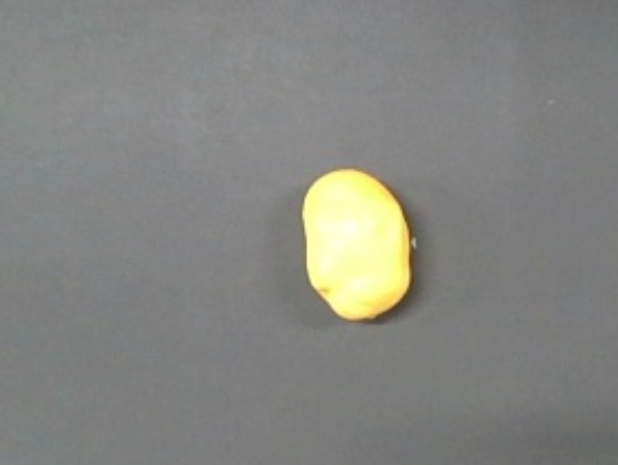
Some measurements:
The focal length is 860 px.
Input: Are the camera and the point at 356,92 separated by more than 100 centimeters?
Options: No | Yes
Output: No
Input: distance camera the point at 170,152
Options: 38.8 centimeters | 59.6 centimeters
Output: 59.6 centimeters
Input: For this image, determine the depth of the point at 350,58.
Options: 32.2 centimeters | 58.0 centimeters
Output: 58.0 centimeters
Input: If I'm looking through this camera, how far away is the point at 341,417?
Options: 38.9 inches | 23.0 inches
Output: 23.0 inches
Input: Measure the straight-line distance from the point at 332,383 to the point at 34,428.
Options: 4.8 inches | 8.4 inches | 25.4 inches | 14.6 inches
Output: 8.4 inches
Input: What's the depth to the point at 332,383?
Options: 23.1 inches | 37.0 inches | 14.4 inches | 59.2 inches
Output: 23.1 inches
